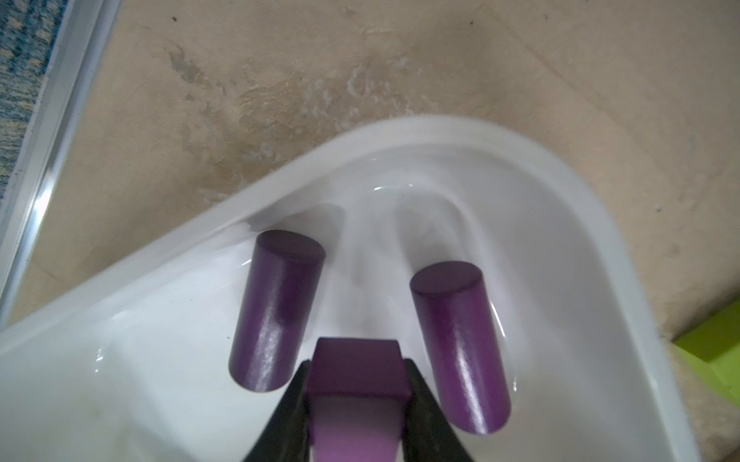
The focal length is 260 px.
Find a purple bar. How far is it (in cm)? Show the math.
Location: (448, 287)
Endpoints: (429, 357), (496, 339)
Span in the image = √((496 − 429)² + (357 − 339)²) = 69 px
Real span ≈ 2.7 cm
Distance from the camera = focal length × real span ÷ span in the image = 260 × 2.7 ÷ 69 = 10.2 cm
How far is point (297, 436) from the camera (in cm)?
6.7
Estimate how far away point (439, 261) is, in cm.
12.4
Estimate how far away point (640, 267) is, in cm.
12.0
